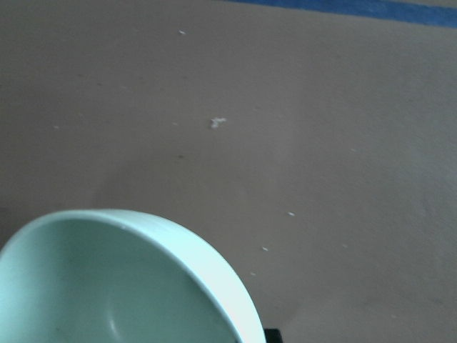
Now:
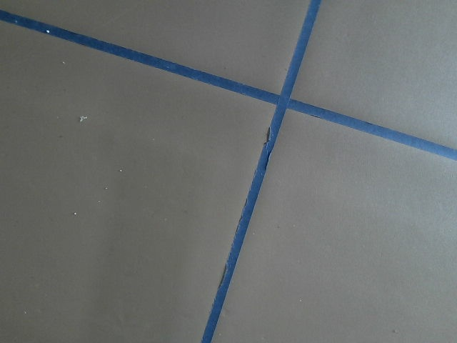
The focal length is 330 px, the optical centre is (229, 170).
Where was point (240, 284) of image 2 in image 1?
out of view
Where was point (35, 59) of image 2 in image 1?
[141, 36]
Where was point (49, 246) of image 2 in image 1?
out of view
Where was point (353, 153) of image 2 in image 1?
out of view
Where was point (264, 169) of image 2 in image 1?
out of view
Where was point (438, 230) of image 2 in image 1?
out of view
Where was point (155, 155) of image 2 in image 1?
[359, 180]
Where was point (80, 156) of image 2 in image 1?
[215, 191]
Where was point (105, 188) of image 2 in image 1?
[262, 248]
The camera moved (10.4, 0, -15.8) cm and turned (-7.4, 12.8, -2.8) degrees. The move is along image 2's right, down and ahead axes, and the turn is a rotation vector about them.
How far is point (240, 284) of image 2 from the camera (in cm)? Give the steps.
In image 1: out of view, so can't triangulate
Depth by eye ≈ 34.4 cm
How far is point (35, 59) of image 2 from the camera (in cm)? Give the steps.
In image 1: (141, 36)
Lens distortion: small
Corrected for the turn = (141, 36) rotated by (7.4, -12.8, 2.8) degrees = (55, -39)
Shift in y = -39 - 59 = -98 px
Pixels from centre = -39 - 170 = -209 px
Depth = (focal length * move down - pixels from centre * move ahead) / shift = (330 * 0 - (-209) * (-15.8)) / (-98) = (0 - 3302.2) / (-98) = -3302.2 / (-98) = 33.7 cm
